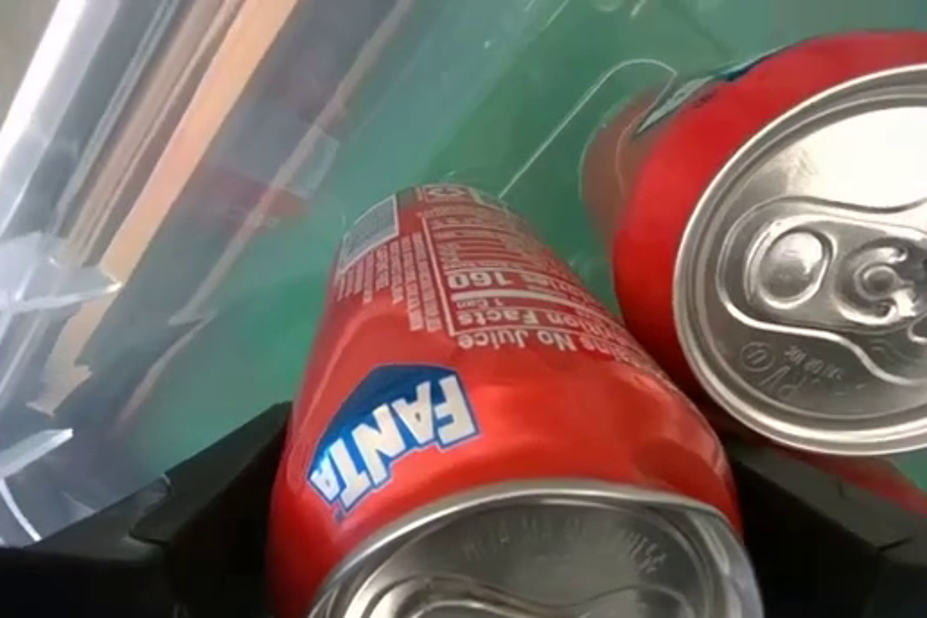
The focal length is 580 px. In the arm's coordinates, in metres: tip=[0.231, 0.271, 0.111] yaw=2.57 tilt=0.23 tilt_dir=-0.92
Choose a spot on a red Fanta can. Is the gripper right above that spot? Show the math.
Red Fanta can: at (480, 414)
Spot straight below the gripper: (484, 430)
Gap right in the image: about 0.005 m
Gap up in the image: about 0.023 m
Image right, in the arm's axes = (cos(yaw), sin(yaw)) = (cos(2.57), sin(2.57)) = (-0.841, 0.541)
Image up, in the arm's axes = (-sin(yaw), cos(yaw)) = (-0.541, -0.841)
Move = gap right * image right + gap up * image up = 0.005 * (-0.841, 0.541) + 0.023 * (-0.541, -0.841) = (-0.017, -0.017) m
New position = tip + move = (0.231, 0.271) + (-0.017, -0.017) = (0.214, 0.254) m
Distance to move = sqrt((-0.017)^2 + (-0.017)^2) = 0.024 m
Lined up (within 0.02 m)? 0.024 >= 0.02, so no
